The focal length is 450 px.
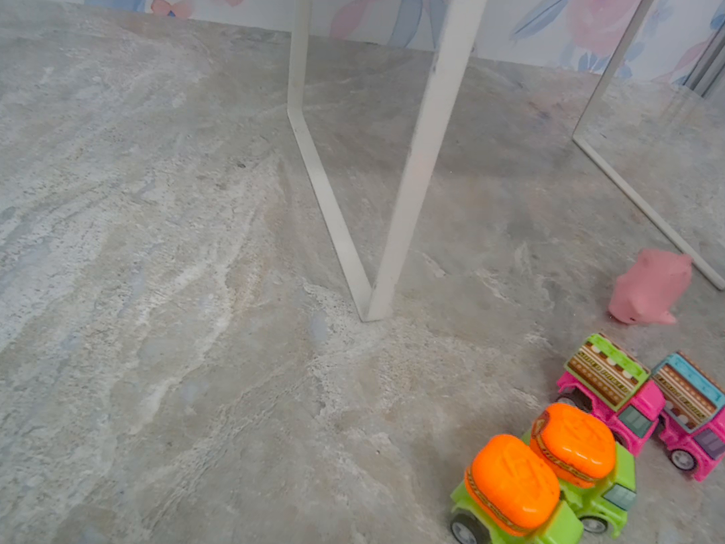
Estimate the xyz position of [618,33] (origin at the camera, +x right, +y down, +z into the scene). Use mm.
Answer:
(354, -303, 659)

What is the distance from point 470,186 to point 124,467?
11.43 inches

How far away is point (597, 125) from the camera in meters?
0.511

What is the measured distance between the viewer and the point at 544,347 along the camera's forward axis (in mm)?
249

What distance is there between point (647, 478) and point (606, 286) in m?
0.135

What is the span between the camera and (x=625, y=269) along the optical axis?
1.063 ft

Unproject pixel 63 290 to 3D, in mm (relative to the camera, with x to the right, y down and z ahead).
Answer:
(-135, 9, 208)

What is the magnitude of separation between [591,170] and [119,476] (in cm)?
43.3

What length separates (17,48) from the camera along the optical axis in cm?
34.5

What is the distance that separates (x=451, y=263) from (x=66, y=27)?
1.149ft

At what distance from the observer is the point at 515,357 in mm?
239

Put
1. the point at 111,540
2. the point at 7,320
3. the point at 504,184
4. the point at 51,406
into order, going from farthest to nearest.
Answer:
the point at 504,184 > the point at 7,320 > the point at 51,406 > the point at 111,540

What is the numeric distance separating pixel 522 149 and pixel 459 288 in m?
0.208

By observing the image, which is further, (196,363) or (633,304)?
(633,304)

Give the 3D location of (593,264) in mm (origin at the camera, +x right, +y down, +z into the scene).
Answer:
(164, -3, 319)

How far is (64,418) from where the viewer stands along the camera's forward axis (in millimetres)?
166

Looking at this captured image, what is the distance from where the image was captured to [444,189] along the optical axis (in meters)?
0.344

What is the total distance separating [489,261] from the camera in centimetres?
29.4

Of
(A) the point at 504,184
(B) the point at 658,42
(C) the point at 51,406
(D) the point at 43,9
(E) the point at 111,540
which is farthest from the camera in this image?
(B) the point at 658,42

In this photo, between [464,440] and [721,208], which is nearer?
[464,440]

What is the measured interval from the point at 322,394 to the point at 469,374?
0.252 ft

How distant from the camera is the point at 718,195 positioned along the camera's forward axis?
17.94 inches
